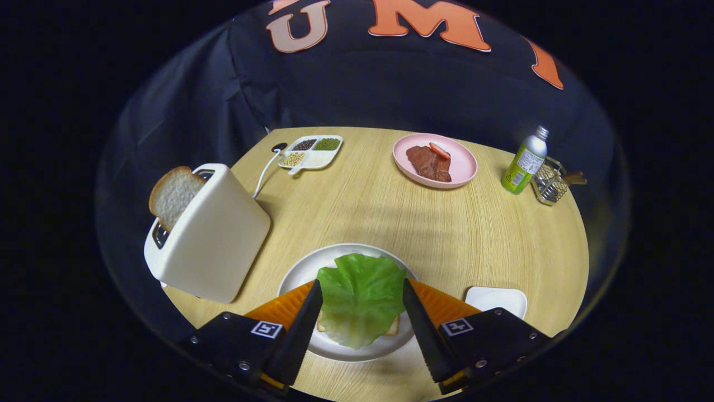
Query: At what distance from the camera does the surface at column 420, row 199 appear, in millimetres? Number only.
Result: 353
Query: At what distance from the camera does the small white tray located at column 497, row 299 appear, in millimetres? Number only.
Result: 183
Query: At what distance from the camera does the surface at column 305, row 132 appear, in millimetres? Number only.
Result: 630
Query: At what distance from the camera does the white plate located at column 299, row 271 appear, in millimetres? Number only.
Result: 248
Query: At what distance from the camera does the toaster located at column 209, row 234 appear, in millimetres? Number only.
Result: 185
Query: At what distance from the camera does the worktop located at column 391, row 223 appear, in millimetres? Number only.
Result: 323
